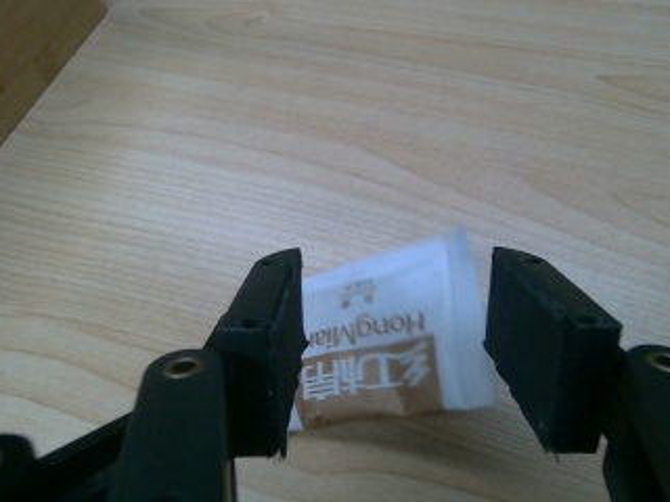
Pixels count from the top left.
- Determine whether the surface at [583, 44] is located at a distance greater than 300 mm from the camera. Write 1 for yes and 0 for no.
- 0
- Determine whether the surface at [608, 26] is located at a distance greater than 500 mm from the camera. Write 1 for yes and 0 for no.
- 0
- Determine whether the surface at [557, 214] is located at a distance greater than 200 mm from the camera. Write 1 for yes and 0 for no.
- 0
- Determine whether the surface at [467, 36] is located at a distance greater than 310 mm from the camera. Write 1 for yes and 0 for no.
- 0
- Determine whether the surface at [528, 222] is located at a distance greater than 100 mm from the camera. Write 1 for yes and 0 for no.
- 1
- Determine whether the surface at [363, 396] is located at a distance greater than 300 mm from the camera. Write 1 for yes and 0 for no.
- 0
